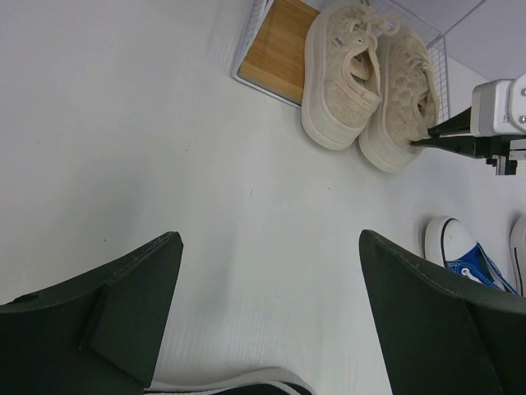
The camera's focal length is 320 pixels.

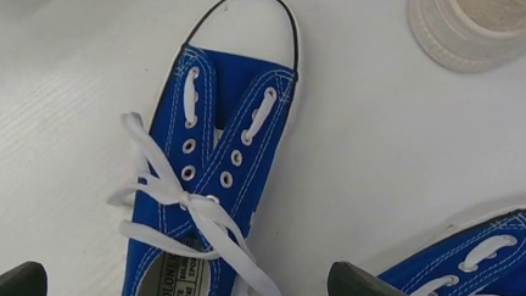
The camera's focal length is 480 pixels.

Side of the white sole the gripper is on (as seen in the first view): left
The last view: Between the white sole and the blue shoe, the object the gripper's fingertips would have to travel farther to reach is the white sole.
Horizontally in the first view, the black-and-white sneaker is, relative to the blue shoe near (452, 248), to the left.
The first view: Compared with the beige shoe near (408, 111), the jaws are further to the left in the image.
